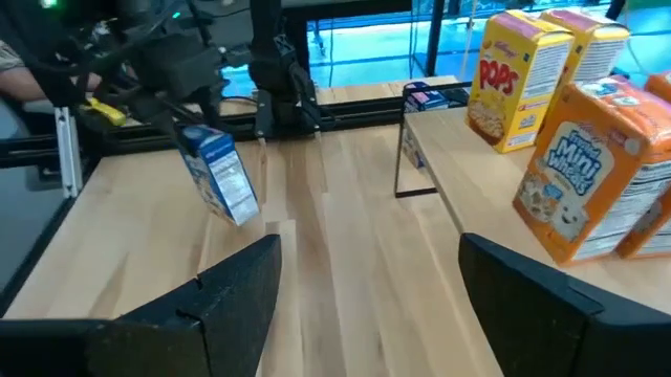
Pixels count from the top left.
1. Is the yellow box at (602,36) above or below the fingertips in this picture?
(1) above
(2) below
1
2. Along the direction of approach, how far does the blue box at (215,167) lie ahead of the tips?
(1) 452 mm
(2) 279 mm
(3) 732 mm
2
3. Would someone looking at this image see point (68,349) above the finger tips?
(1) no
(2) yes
1
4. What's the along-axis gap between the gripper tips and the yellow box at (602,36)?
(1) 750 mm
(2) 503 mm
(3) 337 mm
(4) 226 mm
4
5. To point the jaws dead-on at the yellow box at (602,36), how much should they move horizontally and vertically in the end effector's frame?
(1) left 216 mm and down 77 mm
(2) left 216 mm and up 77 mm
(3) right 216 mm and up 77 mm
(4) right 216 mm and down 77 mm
3
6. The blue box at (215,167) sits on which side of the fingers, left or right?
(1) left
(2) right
1
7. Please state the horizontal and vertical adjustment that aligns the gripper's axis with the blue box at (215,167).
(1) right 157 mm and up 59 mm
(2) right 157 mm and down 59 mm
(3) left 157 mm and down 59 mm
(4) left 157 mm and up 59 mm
3
